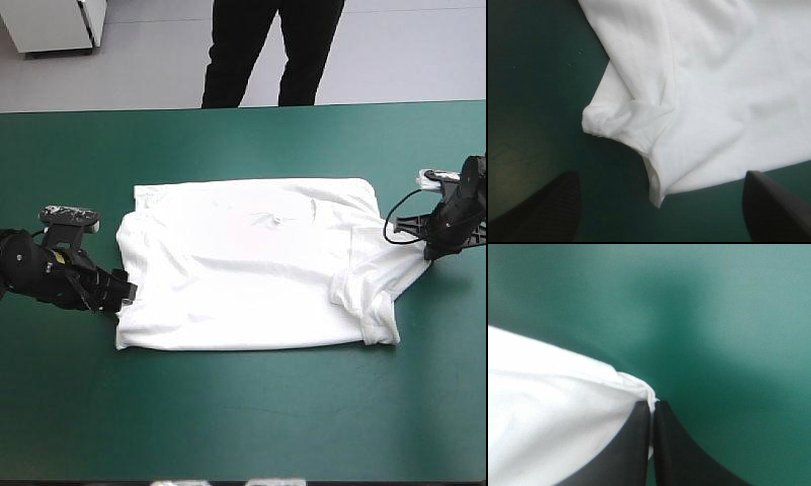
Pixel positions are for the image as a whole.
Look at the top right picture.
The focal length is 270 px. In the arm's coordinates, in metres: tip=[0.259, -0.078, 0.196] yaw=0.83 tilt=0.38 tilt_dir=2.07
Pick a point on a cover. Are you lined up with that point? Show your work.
Cover: at (636, 124)
Spot straight below the gripper: (650, 162)
Error right in the image: about -0.009 m
Error up in the image: about 0.027 m
Image right, in the arm's axes = (cos(yaw), sin(yaw)) = (cos(0.83), sin(0.83)) = (0.675, 0.738)
Image up, in the arm's axes = (-sin(yaw), cos(yaw)) = (-0.738, 0.675)
Move = error right * image right + error up * image up = -0.009 * (0.675, 0.738) + 0.027 * (-0.738, 0.675) = (-0.026, 0.012) m
Goal = tip + move = (0.259, -0.078) + (-0.026, 0.012) = (0.233, -0.066) m
Distance to move = sqrt((-0.026)^2 + 0.012^2) = 0.029 m
Lined up (within 0.02 m)? 0.029 >= 0.02, so no
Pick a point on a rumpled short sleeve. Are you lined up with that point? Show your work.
Rumpled short sleeve: at (626, 117)
Spot straight below the gripper: (650, 162)
Error right in the image: about -0.016 m
Error up in the image: about 0.033 m
Image right, in the arm's axes = (cos(yaw), sin(yaw)) = (cos(0.83), sin(0.83)) = (0.675, 0.738)
Image up, in the arm's axes = (-sin(yaw), cos(yaw)) = (-0.738, 0.675)
Move = error right * image right + error up * image up = -0.016 * (0.675, 0.738) + 0.033 * (-0.738, 0.675) = (-0.035, 0.010) m
Goal = tip + move = (0.259, -0.078) + (-0.035, 0.010) = (0.224, -0.068) m
Distance to move = sqrt((-0.035)^2 + 0.010^2) = 0.036 m
Lined up (within 0.02 m)? 0.036 >= 0.02, so no
